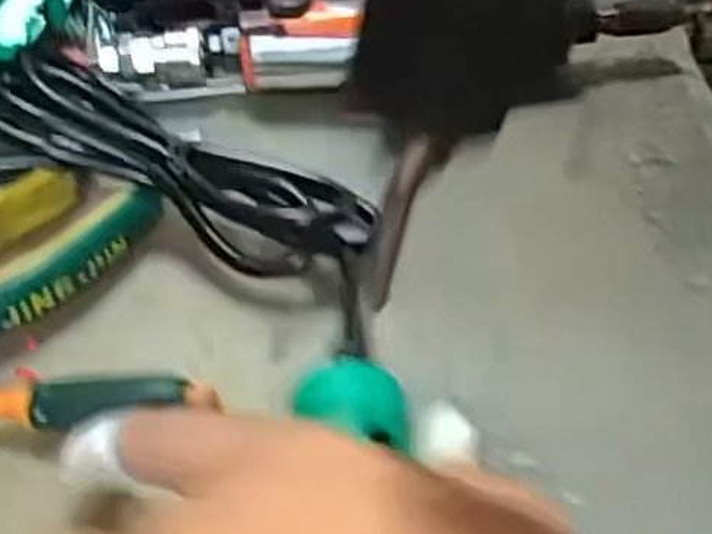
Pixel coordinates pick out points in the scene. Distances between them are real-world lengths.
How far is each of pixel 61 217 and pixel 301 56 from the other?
120 mm

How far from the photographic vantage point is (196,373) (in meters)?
0.323

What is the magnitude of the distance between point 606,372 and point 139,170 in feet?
0.568

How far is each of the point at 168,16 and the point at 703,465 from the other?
0.330 metres

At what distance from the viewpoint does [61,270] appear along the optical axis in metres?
0.342

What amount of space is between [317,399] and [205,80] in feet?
0.724

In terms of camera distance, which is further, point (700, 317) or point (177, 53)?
point (177, 53)

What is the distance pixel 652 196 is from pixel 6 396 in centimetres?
23.0

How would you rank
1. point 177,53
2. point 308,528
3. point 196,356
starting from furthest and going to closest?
point 177,53 → point 196,356 → point 308,528

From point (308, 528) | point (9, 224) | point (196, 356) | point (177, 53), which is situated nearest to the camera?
point (308, 528)

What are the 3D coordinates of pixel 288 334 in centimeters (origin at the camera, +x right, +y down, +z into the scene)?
(-2.2, 2.1, 32.9)

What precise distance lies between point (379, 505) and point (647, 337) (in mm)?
175

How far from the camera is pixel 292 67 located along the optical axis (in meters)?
0.428

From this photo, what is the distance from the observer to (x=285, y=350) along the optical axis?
32.4 cm

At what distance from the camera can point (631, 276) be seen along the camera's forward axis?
1.135 ft

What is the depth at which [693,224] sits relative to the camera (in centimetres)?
36.2

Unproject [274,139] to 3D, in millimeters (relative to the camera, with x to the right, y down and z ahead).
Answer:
(-34, -54, 428)

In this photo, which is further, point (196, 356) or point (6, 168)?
point (6, 168)

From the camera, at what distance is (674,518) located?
0.868ft

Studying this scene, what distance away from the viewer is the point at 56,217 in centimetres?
38.2

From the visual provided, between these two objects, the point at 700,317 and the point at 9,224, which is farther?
the point at 9,224

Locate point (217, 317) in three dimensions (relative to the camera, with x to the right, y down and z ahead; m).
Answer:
(-0.045, 0.016, 0.336)

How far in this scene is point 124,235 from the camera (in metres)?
0.355
